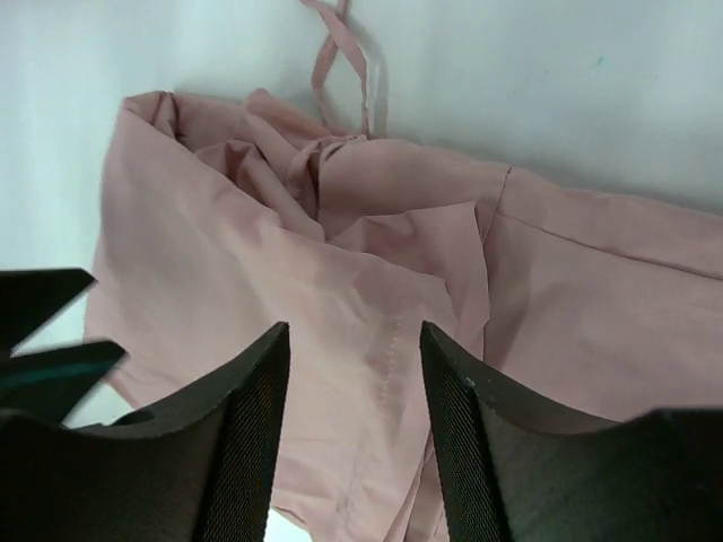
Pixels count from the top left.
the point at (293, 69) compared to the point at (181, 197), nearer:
the point at (181, 197)
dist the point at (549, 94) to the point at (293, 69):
0.158 m
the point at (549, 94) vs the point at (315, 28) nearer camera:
the point at (549, 94)
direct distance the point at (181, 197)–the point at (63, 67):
0.276 m
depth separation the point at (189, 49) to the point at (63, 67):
0.077 m
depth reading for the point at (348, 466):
0.246 m
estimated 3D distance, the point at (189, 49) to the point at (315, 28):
0.113 m
